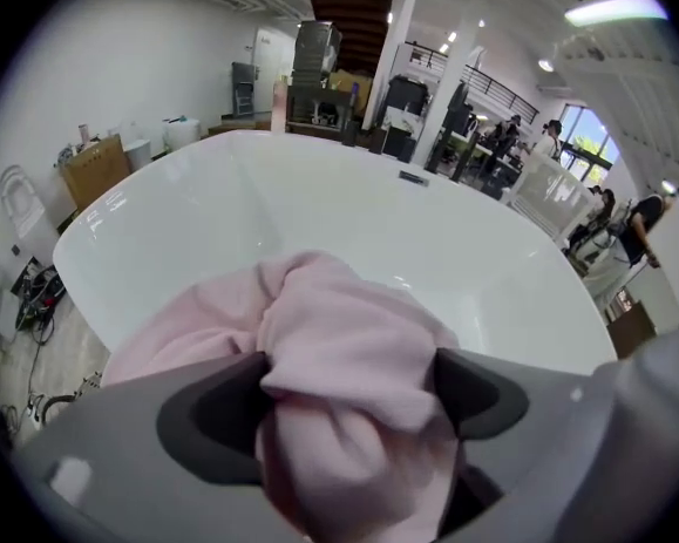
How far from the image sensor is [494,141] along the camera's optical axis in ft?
6.339

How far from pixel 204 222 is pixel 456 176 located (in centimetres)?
86.4

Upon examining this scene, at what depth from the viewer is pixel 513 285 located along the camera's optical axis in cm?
60.5

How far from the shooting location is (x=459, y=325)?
27.09 inches

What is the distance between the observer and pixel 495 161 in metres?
1.921

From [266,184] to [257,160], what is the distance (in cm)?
10.1

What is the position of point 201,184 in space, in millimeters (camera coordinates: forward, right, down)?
(450, -442, -269)

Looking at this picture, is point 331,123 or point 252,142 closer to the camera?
point 252,142

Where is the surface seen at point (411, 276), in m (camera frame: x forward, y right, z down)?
(0.753, 0.322, 0.022)

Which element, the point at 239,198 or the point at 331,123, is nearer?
the point at 239,198

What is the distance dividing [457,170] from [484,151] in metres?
2.262

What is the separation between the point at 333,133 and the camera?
82.51 inches

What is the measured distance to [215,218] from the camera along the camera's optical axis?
0.522 meters

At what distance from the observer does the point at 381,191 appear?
0.577 meters

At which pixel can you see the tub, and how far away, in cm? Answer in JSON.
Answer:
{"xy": [325, 194], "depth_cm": 61.8}

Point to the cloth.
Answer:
[338,357]

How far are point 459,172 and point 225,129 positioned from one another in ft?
11.806

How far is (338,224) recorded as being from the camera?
2.241 feet

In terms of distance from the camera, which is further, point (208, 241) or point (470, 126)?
point (470, 126)
